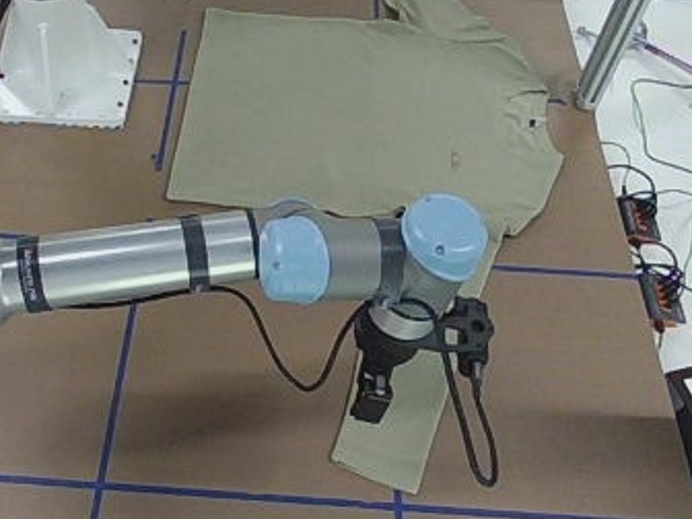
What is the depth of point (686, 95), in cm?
162.6
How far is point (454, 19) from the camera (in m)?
1.60
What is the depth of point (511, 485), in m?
1.02
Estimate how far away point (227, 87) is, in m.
1.47
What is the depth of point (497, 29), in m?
1.58
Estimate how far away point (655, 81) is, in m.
1.64
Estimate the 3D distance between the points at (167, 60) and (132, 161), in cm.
27.9
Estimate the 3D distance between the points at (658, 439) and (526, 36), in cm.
88.4
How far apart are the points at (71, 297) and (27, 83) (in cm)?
83.0
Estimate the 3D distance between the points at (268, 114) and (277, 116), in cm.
1.6
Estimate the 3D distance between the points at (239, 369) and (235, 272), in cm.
37.5
